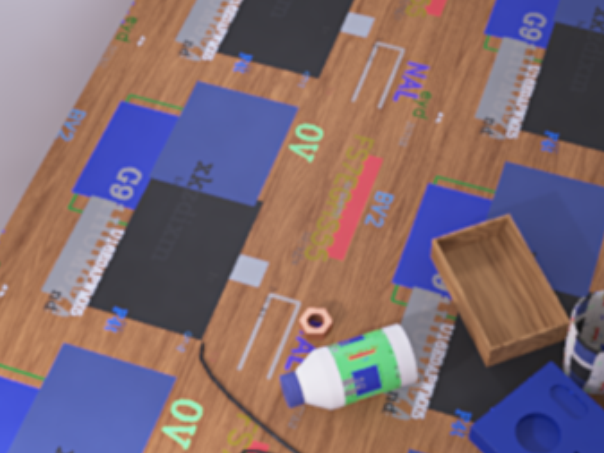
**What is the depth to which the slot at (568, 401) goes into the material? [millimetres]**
4

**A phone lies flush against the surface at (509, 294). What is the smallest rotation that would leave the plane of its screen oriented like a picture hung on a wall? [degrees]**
90

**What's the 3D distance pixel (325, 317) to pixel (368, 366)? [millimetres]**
87

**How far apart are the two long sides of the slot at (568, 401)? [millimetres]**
18

